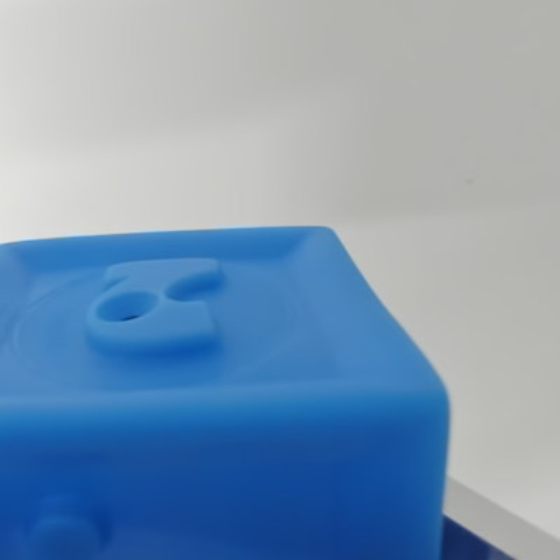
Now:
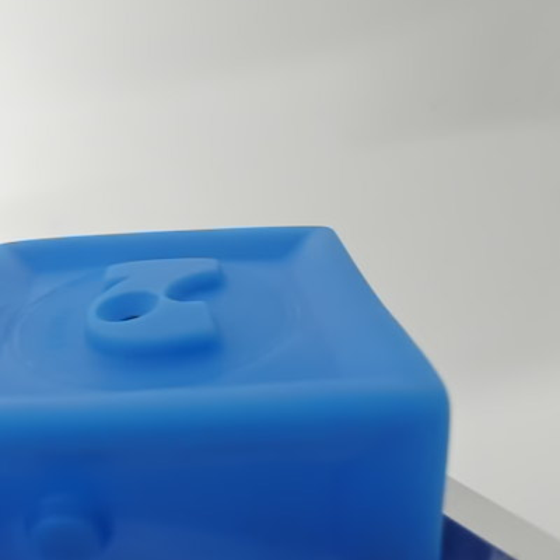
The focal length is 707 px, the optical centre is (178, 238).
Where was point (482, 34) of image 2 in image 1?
[531, 88]
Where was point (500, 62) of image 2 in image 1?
[554, 122]
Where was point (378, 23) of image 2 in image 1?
[399, 77]
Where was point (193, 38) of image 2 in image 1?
[166, 101]
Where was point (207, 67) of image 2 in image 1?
[185, 137]
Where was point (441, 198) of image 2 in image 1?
[482, 289]
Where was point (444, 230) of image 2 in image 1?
[486, 328]
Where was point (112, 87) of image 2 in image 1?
[66, 163]
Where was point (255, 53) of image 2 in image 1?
[244, 119]
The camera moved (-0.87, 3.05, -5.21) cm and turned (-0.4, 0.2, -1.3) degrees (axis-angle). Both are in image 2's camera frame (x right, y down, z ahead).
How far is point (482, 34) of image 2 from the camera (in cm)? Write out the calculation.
Match in image 1: (531, 88)
Lens distortion: small
Corrected for the turn = (531, 88) rotated by (0.4, -0.2, 1.3) degrees = (532, 91)
Parallax in y = 91 - 34 = 57 px
Pixels from centre = 91 - 238 = -147 px
Depth = (focal length × move down - pixels from centre × move ahead) / parallax = (707 × 3.05 - (-147) × (-5.21)) / 57 = (2156.35 - 765.87) / 57 = 1390.48 / 57 = 24.4 cm
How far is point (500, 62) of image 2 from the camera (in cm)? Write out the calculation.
Match in image 1: (554, 122)
Lens distortion: small
Corrected for the turn = (554, 122) rotated by (0.4, -0.2, 1.3) degrees = (554, 126)
Parallax in y = 126 - 62 = 64 px
Pixels from centre = 126 - 238 = -112 px
Depth = (focal length × move down - pixels from centre × move ahead) / parallax = (707 × 3.05 - (-112) × (-5.21)) / 64 = (2156.35 - 583.52) / 64 = 1572.83 / 64 = 24.6 cm
